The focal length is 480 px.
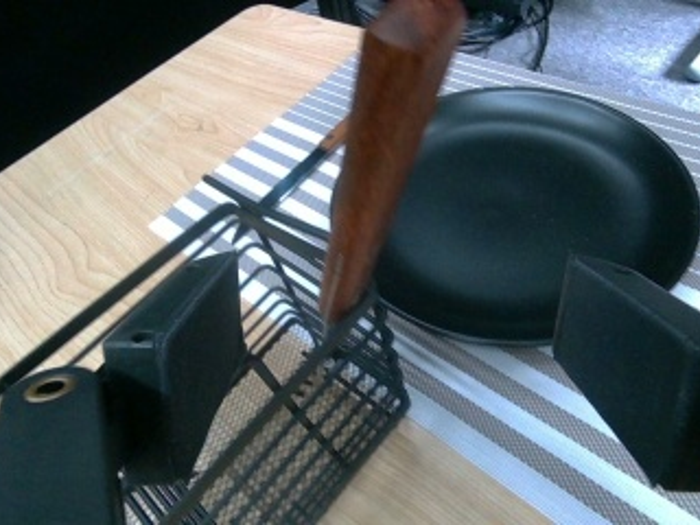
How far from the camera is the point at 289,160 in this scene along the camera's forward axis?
1.263 ft

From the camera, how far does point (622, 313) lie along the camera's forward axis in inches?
3.17

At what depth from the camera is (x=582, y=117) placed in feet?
1.053

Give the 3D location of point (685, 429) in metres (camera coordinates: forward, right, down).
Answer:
(0.069, 0.049, 0.024)

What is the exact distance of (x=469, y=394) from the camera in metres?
0.247

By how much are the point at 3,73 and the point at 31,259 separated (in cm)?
56.3

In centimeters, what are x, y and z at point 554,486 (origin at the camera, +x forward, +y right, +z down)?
(21.5, 9.3, 10.2)

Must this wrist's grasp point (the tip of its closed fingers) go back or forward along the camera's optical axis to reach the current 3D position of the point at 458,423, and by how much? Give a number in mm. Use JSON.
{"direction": "forward", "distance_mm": 127}

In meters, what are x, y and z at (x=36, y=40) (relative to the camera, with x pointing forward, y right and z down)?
(0.765, -0.508, -0.360)

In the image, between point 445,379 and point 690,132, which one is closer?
point 445,379

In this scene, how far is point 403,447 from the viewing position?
9.38 inches

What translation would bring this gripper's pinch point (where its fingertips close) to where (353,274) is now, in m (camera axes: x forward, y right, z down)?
(0.011, -0.008, -0.003)

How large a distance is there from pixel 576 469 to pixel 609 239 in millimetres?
132

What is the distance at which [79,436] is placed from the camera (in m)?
0.056

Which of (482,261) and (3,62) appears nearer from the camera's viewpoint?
(482,261)

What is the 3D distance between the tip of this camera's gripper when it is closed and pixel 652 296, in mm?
53

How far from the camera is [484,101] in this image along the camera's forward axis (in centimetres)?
34.6

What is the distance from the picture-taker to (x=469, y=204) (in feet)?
1.023

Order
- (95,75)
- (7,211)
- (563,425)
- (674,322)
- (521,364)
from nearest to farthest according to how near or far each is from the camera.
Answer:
(674,322), (563,425), (521,364), (7,211), (95,75)

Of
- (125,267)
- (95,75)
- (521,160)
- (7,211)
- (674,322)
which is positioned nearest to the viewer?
(674,322)

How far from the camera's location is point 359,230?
10.7 cm

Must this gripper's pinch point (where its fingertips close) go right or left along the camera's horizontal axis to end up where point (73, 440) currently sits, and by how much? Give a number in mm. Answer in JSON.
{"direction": "left", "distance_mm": 42}

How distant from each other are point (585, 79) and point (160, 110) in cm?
119.5

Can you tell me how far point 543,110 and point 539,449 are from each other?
22.9cm

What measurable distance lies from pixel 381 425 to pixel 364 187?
15.3cm

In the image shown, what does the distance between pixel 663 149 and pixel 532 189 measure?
3.06 inches
